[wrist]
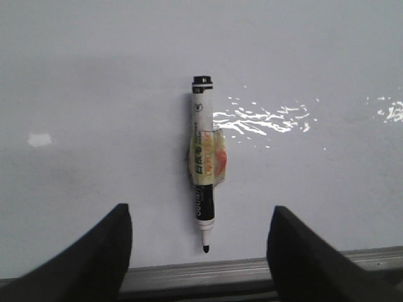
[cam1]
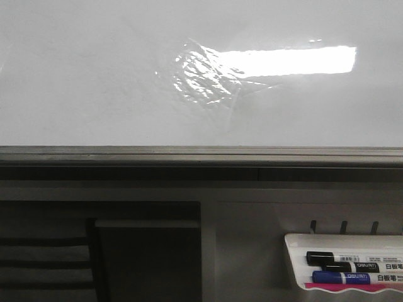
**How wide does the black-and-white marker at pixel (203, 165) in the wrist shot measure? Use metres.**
0.014 m.

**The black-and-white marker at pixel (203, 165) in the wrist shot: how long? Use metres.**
0.136 m.

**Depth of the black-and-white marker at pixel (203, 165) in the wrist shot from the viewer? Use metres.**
0.228 m.

